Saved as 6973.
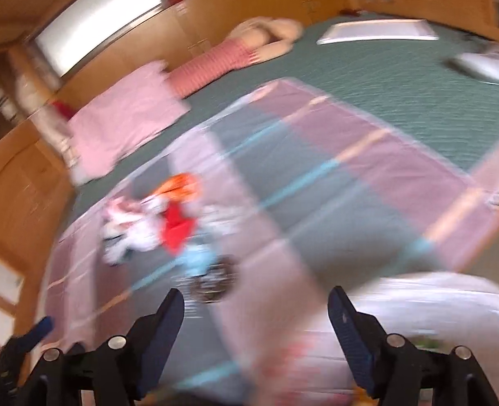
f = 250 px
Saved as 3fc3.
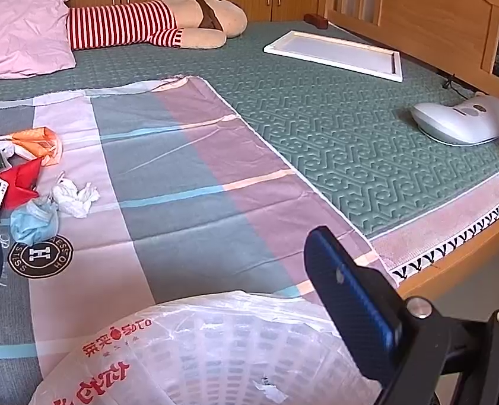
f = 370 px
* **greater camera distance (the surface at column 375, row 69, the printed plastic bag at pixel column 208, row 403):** the surface at column 375, row 69
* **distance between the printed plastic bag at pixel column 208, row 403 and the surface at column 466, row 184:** 23 in
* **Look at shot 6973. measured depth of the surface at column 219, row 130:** 26 in
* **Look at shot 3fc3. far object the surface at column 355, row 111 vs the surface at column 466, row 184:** the surface at column 355, row 111
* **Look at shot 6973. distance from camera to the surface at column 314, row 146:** 18 in
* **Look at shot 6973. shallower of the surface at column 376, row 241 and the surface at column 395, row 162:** the surface at column 376, row 241
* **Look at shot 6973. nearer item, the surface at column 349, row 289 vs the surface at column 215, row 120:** the surface at column 349, row 289
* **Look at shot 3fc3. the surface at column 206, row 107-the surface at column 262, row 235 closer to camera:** the surface at column 262, row 235
